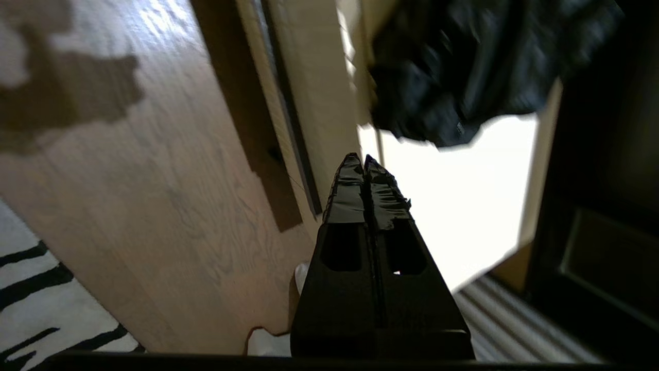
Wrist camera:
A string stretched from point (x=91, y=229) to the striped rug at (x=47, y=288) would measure 5.3 in.
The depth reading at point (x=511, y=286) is 29.6 in.
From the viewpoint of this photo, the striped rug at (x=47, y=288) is 24.0 in away.
